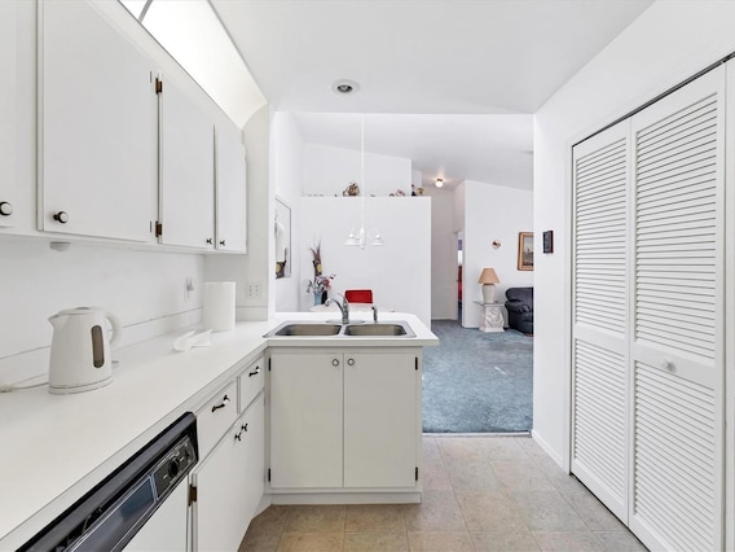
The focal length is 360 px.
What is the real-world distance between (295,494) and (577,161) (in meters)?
2.50

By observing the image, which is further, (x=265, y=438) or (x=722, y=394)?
(x=265, y=438)

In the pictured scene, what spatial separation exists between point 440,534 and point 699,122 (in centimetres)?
210

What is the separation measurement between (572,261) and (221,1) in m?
2.28

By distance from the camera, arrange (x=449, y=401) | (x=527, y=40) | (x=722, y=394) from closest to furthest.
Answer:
(x=722, y=394)
(x=527, y=40)
(x=449, y=401)

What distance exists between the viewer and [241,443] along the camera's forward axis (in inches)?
61.7

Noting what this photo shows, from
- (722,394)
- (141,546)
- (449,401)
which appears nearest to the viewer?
(141,546)

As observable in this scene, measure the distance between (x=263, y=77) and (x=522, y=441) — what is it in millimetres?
3066

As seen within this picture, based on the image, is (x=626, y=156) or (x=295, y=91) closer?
(x=626, y=156)

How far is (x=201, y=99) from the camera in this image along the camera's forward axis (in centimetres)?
186

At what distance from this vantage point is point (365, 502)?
1.96m

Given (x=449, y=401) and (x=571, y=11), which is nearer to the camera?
(x=571, y=11)

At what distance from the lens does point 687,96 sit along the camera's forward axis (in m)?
1.37

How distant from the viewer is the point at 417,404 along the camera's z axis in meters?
1.91

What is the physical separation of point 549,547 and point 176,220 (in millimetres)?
2277

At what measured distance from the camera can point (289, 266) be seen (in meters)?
4.72

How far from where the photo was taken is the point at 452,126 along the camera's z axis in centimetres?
487

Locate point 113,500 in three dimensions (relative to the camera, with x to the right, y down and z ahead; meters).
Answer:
(-0.53, 0.47, 0.75)

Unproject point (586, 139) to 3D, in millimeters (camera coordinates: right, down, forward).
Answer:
(1259, -782, 2017)

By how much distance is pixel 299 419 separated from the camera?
1900 mm

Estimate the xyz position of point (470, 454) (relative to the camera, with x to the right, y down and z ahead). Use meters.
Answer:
(0.72, 1.24, 2.47)

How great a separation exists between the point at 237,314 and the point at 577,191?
2343 mm

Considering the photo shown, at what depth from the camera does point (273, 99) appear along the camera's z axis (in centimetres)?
248
